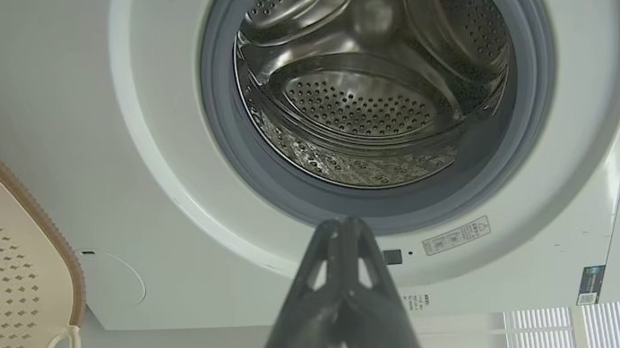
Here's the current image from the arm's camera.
range to pixel (376, 92): 809 millimetres.
viewer distance to pixel (547, 280): 507 millimetres.
camera depth of pixel (36, 46): 459 millimetres.
pixel (117, 64) range from camera: 458 millimetres.
farther from viewpoint pixel (410, 75) vs pixel (495, 267): Pixel (410, 75).
pixel (36, 46) → pixel (376, 92) length: 523 millimetres.
